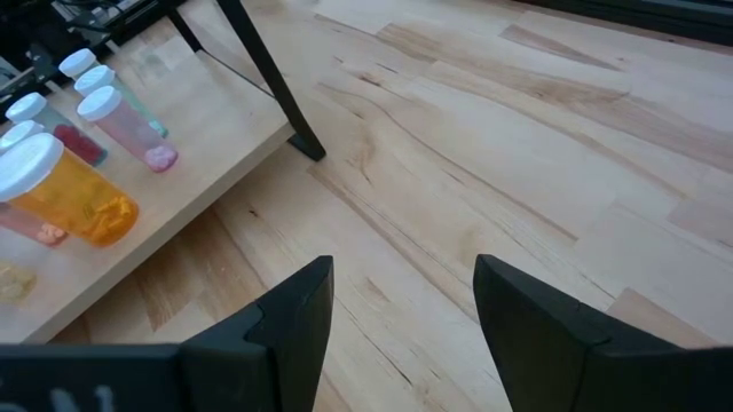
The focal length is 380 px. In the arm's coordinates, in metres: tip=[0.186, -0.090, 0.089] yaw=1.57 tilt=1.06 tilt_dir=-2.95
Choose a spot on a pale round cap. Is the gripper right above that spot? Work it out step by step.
Pale round cap: pixel (75, 64)
Where the gripper would land: (455, 365)
Gap right in the picture ≈ -0.321 m
Gap up in the picture ≈ 0.287 m
Picture right, in the arm's axes = (cos(yaw), sin(yaw)) = (cos(1.57), sin(1.57)) = (0.001, 1.000)
Picture up, in the arm's axes = (-sin(yaw), cos(yaw)) = (-1.000, 0.001)
Move = gap right * picture right + gap up * picture up = -0.321 * (0.001, 1.000) + 0.287 * (-1.000, 0.001) = (-0.287, -0.321) m
Target = tip + move = (0.186, -0.090) + (-0.287, -0.321) = (-0.101, -0.411) m
Length of the move = sqrt((-0.287)^2 + (-0.321)^2) = 0.431 m
Lined up (within 0.02 m)? 0.431 >= 0.02, so no
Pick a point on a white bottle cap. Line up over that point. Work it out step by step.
White bottle cap: pixel (100, 103)
Where the gripper would land: (455, 365)
Gap right in the picture ≈ -0.187 m
Gap up in the picture ≈ 0.144 m
Picture right, in the arm's axes = (cos(yaw), sin(yaw)) = (cos(1.57), sin(1.57)) = (0.001, 1.000)
Picture up, in the arm's axes = (-sin(yaw), cos(yaw)) = (-1.000, 0.001)
Move = gap right * picture right + gap up * picture up = -0.187 * (0.001, 1.000) + 0.144 * (-1.000, 0.001) = (-0.144, -0.187) m
Target = tip + move = (0.186, -0.090) + (-0.144, -0.187) = (0.042, -0.277) m
Length of the move = sqrt((-0.144)^2 + (-0.187)^2) = 0.236 m
Lined up to begin with (within 0.02 m)? 0.236 >= 0.02, so no
